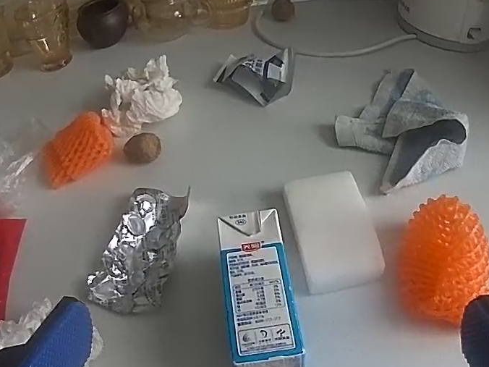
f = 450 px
To centre the white sponge in the photo, should the white sponge be slid right or left, as seen from the camera?
Answer:
Left
If you read the photo like a line of English text, does the white sponge come after or before the middle?
Answer:
After
